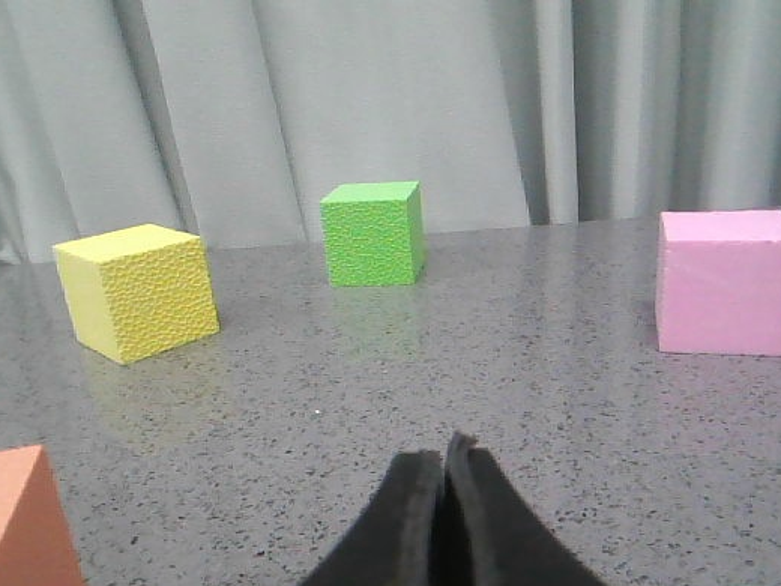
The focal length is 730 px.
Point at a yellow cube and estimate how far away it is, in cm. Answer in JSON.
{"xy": [134, 290], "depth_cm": 40.2}
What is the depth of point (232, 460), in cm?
30.6
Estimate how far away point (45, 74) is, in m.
0.573
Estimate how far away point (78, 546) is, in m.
0.260
